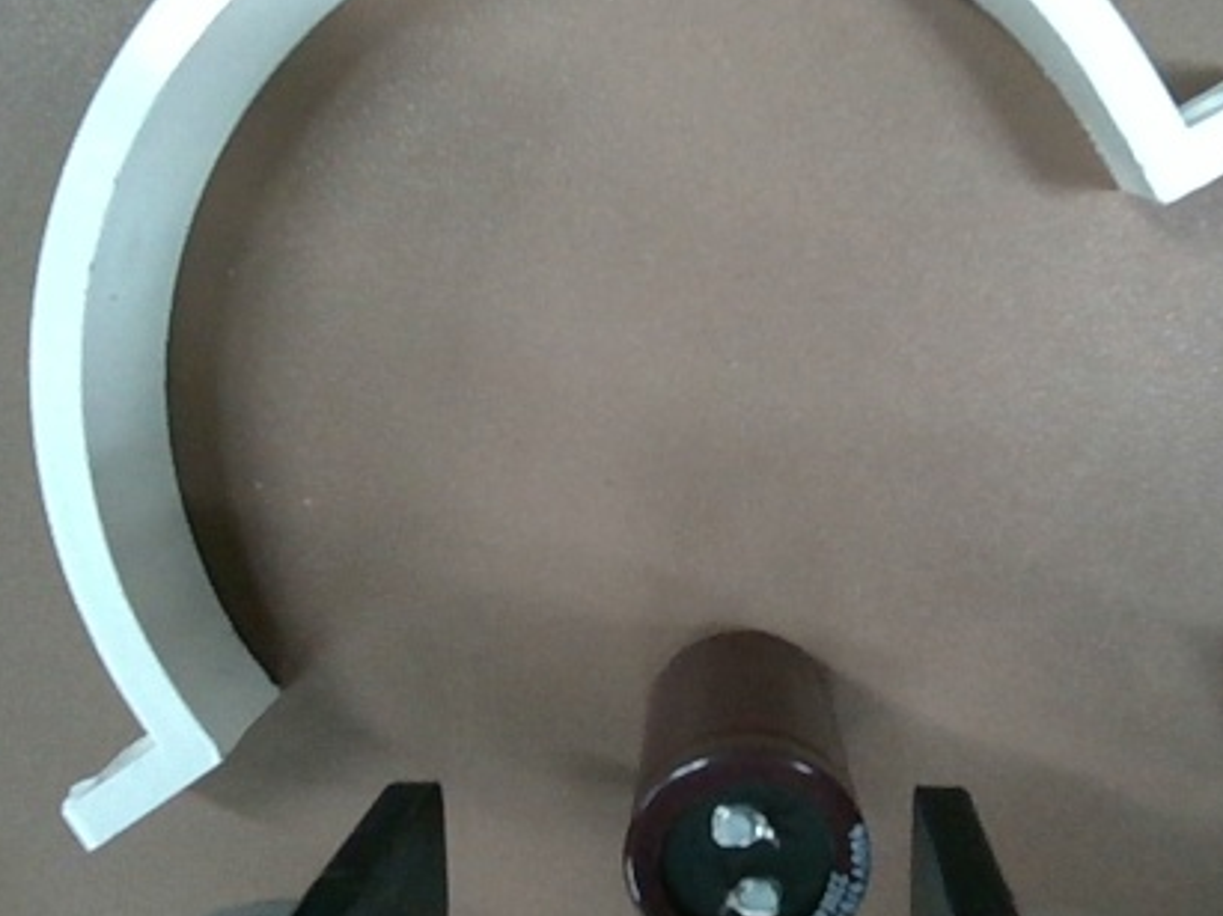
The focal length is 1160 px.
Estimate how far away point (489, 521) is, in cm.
17.6
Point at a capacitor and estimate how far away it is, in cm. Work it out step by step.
Pixel: (745, 855)
Edge pixels: (635, 801), (855, 801)
Size in pixels = 855 - 635 = 220 px
Physical size ≈ 2.6 cm
Depth = focal length * physical size / size in pixels = 1160 * 2.6 / 220 = 13.7 cm
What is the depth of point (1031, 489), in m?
0.177
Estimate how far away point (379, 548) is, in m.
0.176
